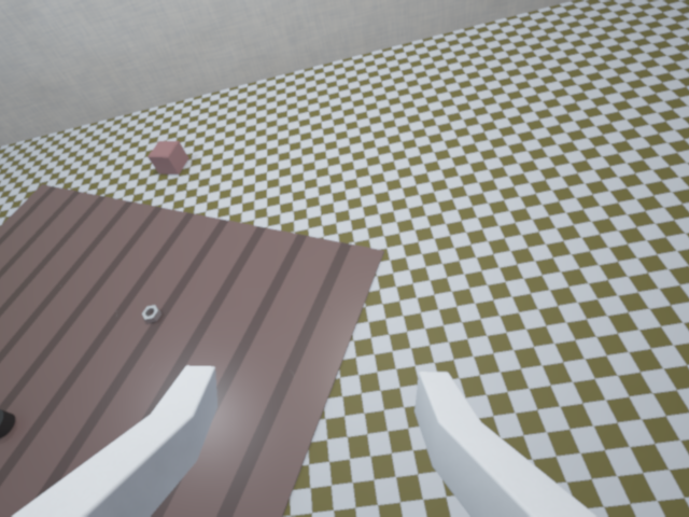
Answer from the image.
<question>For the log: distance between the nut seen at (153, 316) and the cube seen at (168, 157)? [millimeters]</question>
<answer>194</answer>
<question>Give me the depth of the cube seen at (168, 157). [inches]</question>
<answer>17.4</answer>
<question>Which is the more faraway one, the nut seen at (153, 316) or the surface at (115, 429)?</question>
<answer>nut seen at (153, 316)</answer>
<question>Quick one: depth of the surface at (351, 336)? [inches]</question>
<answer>12.2</answer>
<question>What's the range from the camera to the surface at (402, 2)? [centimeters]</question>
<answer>65.3</answer>
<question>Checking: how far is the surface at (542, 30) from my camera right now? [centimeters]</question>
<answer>50.8</answer>
